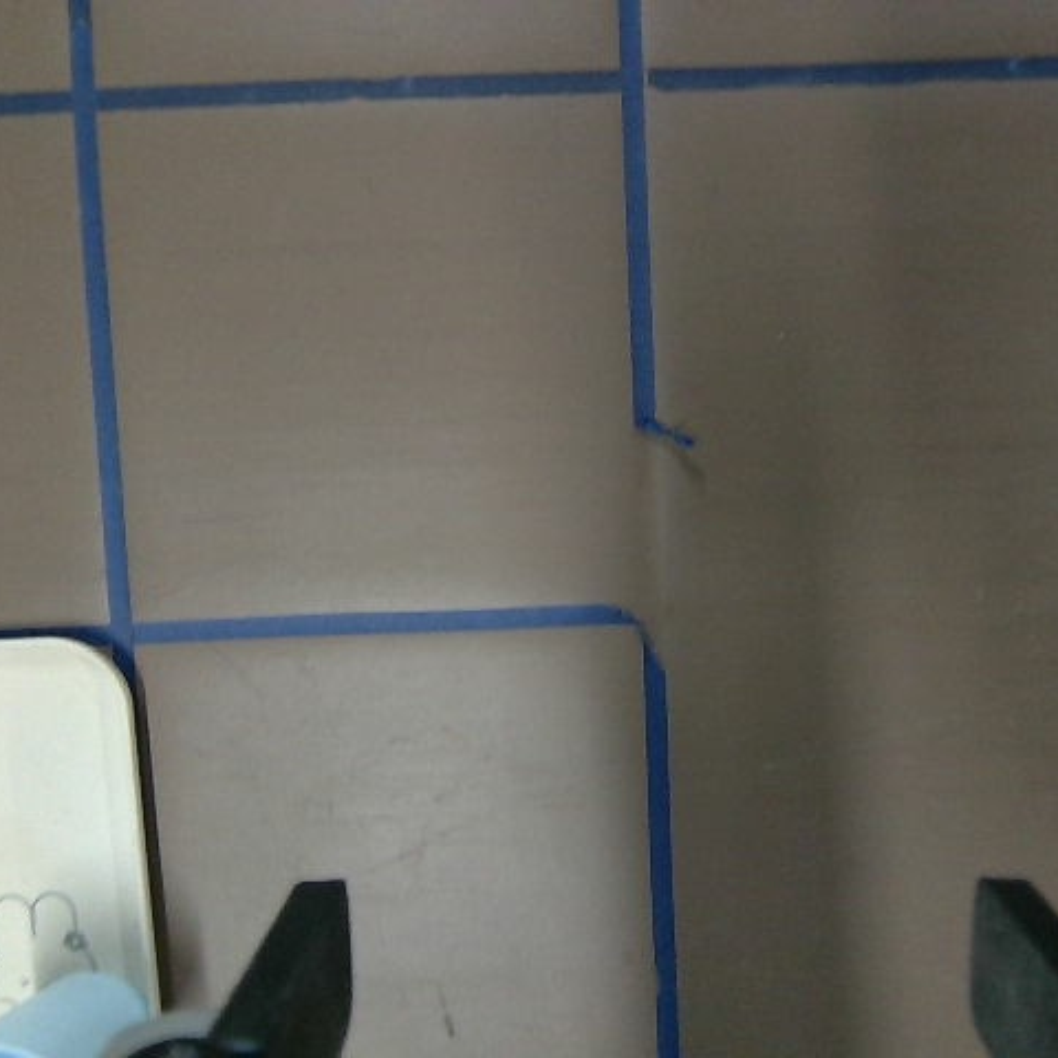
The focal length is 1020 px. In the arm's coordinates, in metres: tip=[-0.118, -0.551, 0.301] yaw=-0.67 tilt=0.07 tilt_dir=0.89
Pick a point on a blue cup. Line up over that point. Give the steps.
Blue cup: at (80, 1012)
Spot straight below the gripper: (625, 631)
Offset right in the image ≈ -0.239 m
Offset up in the image ≈ -0.155 m
Image right, in the arm's axes = (cos(yaw), sin(yaw)) = (cos(-0.67), sin(-0.67)) = (0.784, -0.621)
Image up, in the arm's axes = (-sin(yaw), cos(yaw)) = (0.621, 0.784)
Move = offset right · image right + offset up · image up = -0.239 · (0.784, -0.621) + (-0.155) · (0.621, 0.784) = (-0.284, 0.027) m
Goal = tip + move = (-0.118, -0.551) + (-0.284, 0.027) = (-0.402, -0.524) m
Distance to move = √((-0.284)² + 0.027²) = 0.285 m
Lined up before the move (within 0.02 m)? 0.285 ≥ 0.02, so no
